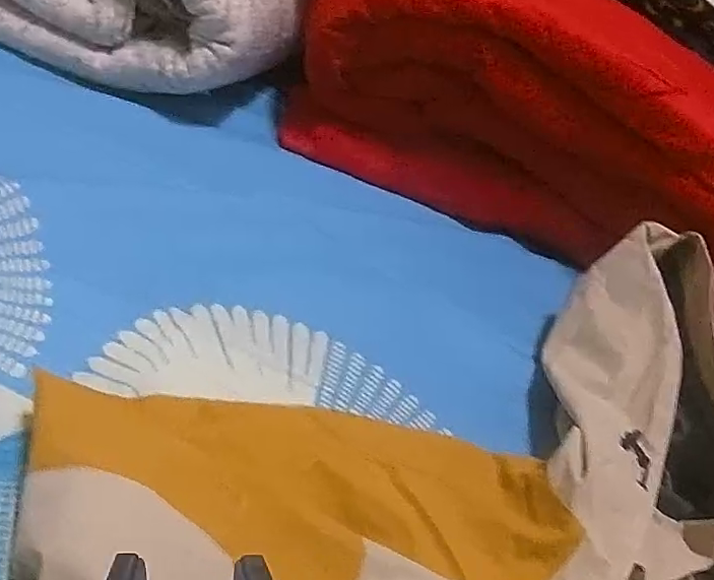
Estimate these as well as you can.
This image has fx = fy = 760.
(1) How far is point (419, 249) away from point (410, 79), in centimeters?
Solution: 15.1 centimeters.
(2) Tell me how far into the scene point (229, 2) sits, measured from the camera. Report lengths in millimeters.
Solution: 586 millimeters.
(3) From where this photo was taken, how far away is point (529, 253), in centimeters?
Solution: 73.6 centimeters.
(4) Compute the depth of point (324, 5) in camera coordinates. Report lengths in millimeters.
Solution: 640 millimeters.
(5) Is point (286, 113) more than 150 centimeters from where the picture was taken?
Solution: No.
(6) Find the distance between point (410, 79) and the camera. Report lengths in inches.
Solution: 25.7 inches.
